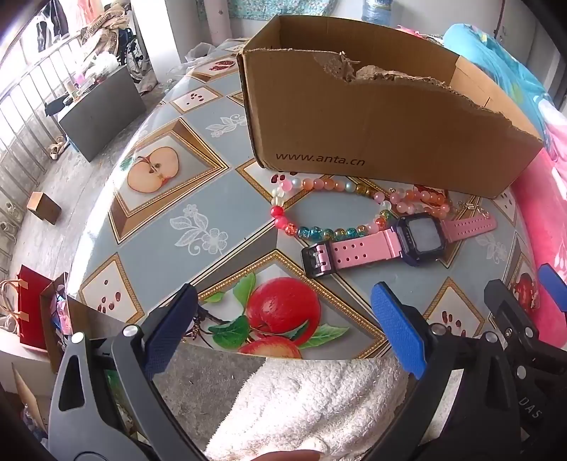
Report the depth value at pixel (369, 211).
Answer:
Roughly 18 cm.
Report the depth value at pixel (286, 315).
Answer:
Roughly 14 cm.
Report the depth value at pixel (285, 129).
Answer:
Roughly 15 cm.
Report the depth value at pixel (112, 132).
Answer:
Roughly 101 cm.
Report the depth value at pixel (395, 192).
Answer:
Roughly 18 cm.
